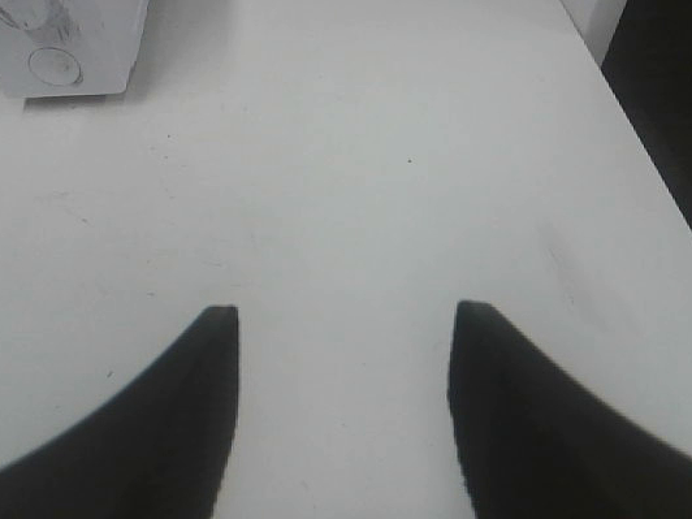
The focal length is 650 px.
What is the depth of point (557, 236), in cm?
44.4
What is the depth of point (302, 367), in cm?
37.7
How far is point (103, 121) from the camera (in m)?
0.513
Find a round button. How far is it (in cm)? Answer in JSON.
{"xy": [53, 66], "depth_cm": 48.8}
